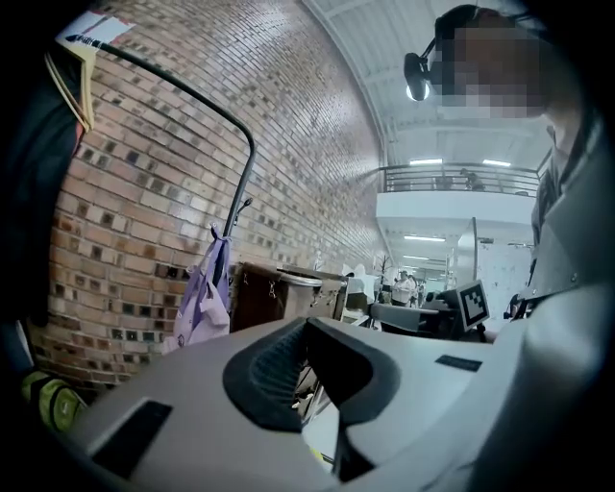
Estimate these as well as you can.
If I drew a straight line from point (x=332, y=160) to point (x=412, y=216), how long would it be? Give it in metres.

2.62 m.

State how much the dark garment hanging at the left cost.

The photo doesn't show what the garment cost, so I can't tell.

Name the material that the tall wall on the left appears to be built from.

Glazed or glossy brick

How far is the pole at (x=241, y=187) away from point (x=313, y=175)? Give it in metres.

0.88 m.

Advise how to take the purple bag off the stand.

Lift it gently by its straps

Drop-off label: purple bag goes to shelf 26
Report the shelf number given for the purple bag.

The purple bag goes to shelf 26.

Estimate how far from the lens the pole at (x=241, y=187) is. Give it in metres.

0.47 m.

